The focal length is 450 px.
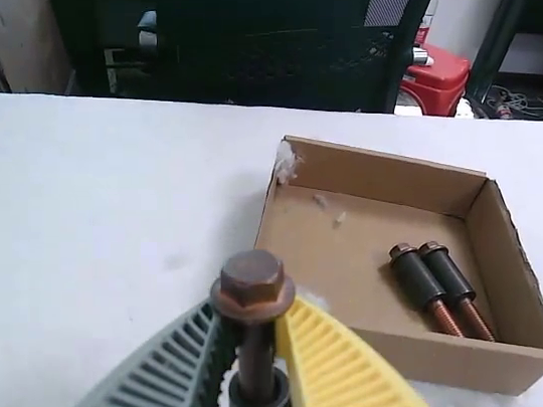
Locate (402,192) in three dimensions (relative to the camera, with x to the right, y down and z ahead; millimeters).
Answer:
(93, -8, 321)

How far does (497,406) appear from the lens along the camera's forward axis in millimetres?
238

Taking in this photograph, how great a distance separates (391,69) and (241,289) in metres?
0.59

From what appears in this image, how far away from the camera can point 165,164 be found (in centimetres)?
33.4

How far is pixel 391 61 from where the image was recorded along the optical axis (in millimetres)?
631

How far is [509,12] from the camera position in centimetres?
132.2

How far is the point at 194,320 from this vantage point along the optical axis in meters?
0.11

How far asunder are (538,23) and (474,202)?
1503mm

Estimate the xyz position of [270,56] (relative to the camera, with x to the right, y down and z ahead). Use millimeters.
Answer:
(-1, -198, 618)

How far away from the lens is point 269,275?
0.11 m

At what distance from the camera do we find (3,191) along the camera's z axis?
29.4cm

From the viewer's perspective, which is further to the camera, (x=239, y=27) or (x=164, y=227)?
(x=239, y=27)

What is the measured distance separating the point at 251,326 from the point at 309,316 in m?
0.01

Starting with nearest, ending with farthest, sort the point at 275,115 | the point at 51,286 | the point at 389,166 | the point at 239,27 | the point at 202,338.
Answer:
the point at 202,338
the point at 51,286
the point at 389,166
the point at 275,115
the point at 239,27

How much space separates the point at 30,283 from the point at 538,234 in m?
0.34

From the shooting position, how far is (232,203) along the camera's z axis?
316 millimetres

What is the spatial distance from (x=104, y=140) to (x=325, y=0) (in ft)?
1.21

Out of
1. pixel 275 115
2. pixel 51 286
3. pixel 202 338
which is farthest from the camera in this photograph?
pixel 275 115

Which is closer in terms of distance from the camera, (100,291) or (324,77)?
(100,291)

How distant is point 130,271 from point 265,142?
160 millimetres

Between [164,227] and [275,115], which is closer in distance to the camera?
[164,227]

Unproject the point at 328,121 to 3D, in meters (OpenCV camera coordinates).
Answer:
(0.051, -0.073, 0.406)

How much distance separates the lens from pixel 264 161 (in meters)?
0.35
